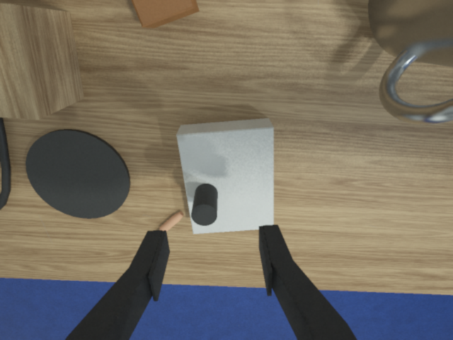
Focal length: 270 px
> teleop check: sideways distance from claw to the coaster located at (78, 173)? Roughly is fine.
That's 0.12 m left.
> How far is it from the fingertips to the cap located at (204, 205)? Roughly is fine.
0.05 m.
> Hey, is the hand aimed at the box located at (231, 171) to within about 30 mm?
yes
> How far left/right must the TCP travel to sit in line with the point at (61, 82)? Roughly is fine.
0.10 m left, more or less.
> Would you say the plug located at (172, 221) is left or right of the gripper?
Left, I think.
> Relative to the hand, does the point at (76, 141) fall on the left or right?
That's left.
